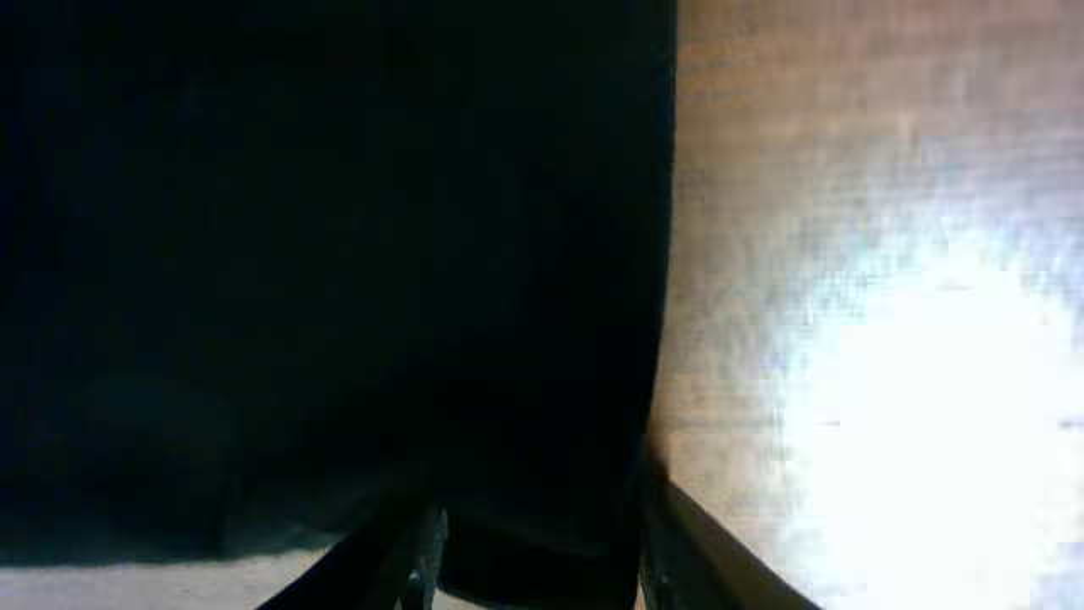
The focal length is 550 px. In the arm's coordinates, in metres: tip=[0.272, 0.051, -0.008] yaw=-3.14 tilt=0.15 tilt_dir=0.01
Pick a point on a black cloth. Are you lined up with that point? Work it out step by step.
Black cloth: pixel (336, 202)
Spot straight below the gripper: (535, 504)
Offset right in the picture: about -0.028 m
Offset up in the picture: about 0.052 m
Picture right, in the arm's axes = (cos(yaw), sin(yaw)) = (cos(-3.14), sin(-3.14)) = (-1.000, -0.002)
Picture up, in the arm's axes = (-sin(yaw), cos(yaw)) = (0.002, -1.000)
Move = offset right * picture right + offset up * picture up = -0.028 * (-1.000, -0.002) + 0.052 * (0.002, -1.000) = (0.028, -0.052) m
Target = tip + move = (0.272, 0.051) + (0.028, -0.052) = (0.300, -0.001) m
Distance to move = sqrt(0.028^2 + (-0.052)^2) = 0.059 m
Lined up (within 0.02 m)? 0.059 >= 0.02, so no
